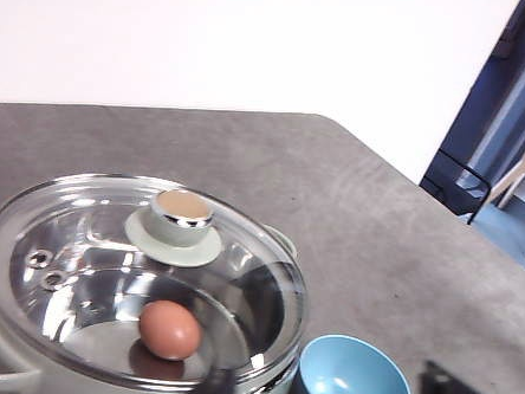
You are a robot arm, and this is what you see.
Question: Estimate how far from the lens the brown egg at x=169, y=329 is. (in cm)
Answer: about 43.8 centimeters

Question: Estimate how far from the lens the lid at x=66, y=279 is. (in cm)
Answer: about 43.2 centimeters

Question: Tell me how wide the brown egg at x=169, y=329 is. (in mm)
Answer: about 48 millimeters

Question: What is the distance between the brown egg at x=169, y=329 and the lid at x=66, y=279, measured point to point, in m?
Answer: about 0.090 meters

